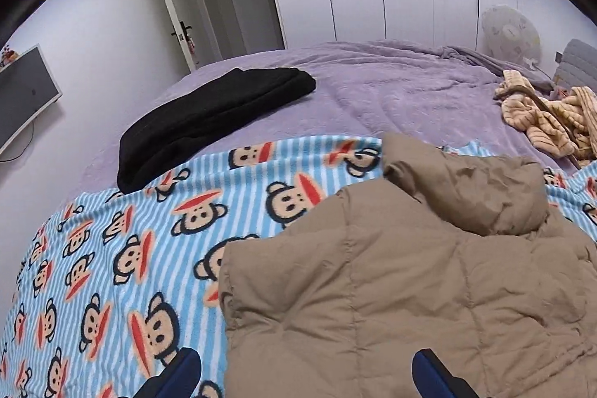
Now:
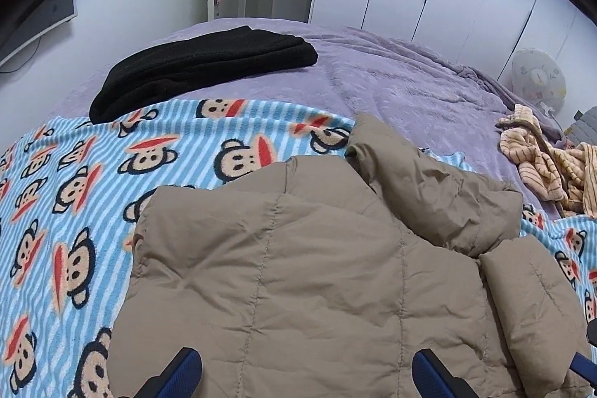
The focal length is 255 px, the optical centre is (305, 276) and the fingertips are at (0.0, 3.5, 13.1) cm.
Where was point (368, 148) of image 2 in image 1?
[404, 164]
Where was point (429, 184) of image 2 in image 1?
[463, 183]
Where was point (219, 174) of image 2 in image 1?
[275, 218]
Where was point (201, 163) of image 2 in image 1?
[254, 211]
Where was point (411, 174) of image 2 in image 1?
[447, 178]
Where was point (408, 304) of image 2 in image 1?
[474, 295]
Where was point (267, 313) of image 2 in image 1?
[367, 332]
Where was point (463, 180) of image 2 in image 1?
[488, 168]
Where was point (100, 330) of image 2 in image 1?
[201, 384]
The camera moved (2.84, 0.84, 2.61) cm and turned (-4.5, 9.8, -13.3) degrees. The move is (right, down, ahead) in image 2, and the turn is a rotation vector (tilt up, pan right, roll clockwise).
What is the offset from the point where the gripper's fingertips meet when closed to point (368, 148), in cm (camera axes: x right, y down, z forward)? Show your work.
In image 1: (404, 164)
Lens distortion: too large to triangulate
Estimated depth ≈ 20.9 cm
Right of the camera ≈ 5.8 cm
Down from the camera ≈ -11.9 cm
From the fingertips = (right, down, depth) - fingertips = (5.8, -11.9, 20.9) - (0.0, 3.5, 13.1) = (5.8, -15.4, 7.8) cm
Would closing now pinch that exact spot? no
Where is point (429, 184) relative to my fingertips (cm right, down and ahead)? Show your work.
In image 1: (463, 183)
Lens distortion: too large to triangulate
Estimated depth ≈ 20.4 cm
Right of the camera ≈ 11.5 cm
Down from the camera ≈ -8.5 cm
From the fingertips = (right, down, depth) - fingertips = (11.5, -8.5, 20.4) - (0.0, 3.5, 13.1) = (11.5, -12.0, 7.3) cm
Would closing now pinch that exact spot? no
